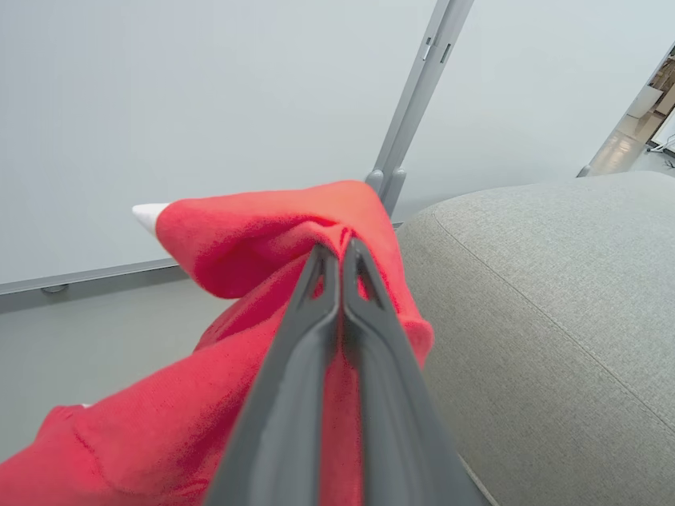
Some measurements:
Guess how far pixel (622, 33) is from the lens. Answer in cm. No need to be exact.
93
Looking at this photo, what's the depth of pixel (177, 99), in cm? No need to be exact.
47
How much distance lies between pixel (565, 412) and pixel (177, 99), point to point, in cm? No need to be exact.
56
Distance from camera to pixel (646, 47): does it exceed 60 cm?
Yes
